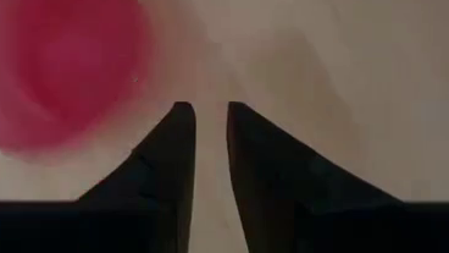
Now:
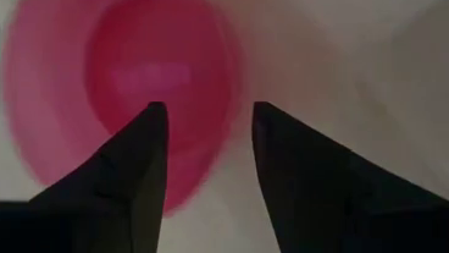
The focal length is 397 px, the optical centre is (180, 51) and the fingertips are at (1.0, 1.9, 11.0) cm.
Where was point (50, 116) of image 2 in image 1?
out of view
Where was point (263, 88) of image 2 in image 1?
[165, 77]
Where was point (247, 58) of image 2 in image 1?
[156, 51]
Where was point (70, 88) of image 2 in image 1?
[7, 56]
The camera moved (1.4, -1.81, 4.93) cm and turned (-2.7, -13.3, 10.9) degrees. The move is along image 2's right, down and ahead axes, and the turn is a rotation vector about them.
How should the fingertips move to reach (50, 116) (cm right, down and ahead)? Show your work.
In image 1: out of view, so can't triangulate
Depth ≈ 21.1 cm
Right of the camera = (x − centre x) × depth / focal length = (50 − 180) × 21.1 / 397 = -6.9 cm
Down from the camera = (y − centre y) × depth / focal length = (116 − 51) × 21.1 / 397 = 3.5 cm
Offset = (right, down, depth) − fingertips = (-6.9, 3.5, 21.1) − (1.0, 1.9, 11.0) = (-7.9, 1.6, 10.1) cm
Would closing now pinch that exact spot? no
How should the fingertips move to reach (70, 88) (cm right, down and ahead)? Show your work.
In image 1: (7, 56)
Lens distortion: small
With the camera's turn undone = (7, 56) rotated by (2.7, 13.3, -10.9) degrees = (110, 60)
Parallax in x = 110 − 70 = 40 px
Pixels from centre = 110 − 180 = -70 px
Depth = (focal length × move right − pixels from centre × move ahead) / parallax = (397 × 1.4 − (-70) × 4.93) / 40 = (555.8 − (-345.1)) / 40 = 900.9 / 40 = 22.5 cm
Right of the camera = (x − centre x) × depth / focal length = (70 − 180) × 22.5 / 397 = -6.2 cm
Down from the camera = (y − centre y) × depth / focal length = (88 − 51) × 22.5 / 397 = 2.1 cm
Offset = (right, down, depth) − fingertips = (-6.2, 2.1, 22.5) − (1.0, 1.9, 11.0) = (-7.2, 0.2, 11.5) cm
Would closing now pinch that exact spot? no
